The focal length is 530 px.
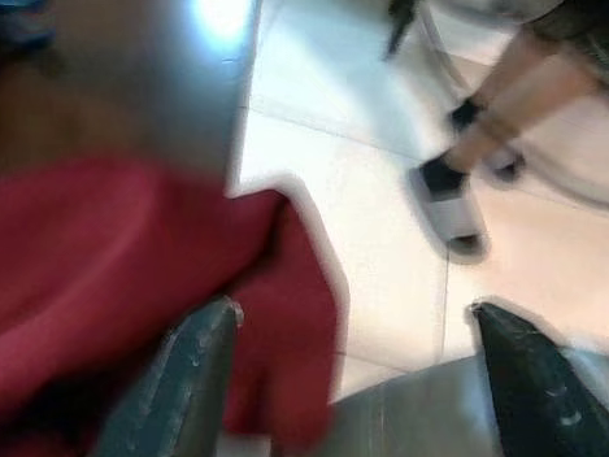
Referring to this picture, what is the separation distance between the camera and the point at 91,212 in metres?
0.144

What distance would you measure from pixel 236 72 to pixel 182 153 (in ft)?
0.224

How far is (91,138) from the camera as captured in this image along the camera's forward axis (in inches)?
9.53

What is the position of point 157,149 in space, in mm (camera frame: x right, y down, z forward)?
(-68, -37, 245)

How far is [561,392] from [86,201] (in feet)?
0.402

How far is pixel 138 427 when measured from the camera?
0.072 metres

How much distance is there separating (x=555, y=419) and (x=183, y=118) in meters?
0.222

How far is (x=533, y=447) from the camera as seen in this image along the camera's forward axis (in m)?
0.084

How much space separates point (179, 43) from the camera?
0.956 ft

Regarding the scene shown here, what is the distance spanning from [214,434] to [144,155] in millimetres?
177

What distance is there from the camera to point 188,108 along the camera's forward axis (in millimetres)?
264

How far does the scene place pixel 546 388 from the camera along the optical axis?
0.082 m

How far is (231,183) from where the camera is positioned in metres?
0.244

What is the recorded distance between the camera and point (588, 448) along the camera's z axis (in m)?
0.071

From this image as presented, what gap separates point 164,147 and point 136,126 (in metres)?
0.018

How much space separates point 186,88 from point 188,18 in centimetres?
6.1

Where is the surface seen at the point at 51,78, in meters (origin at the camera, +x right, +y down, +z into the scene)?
(-0.124, -0.074, 0.257)

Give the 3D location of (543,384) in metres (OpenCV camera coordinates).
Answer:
(0.038, 0.025, 0.083)
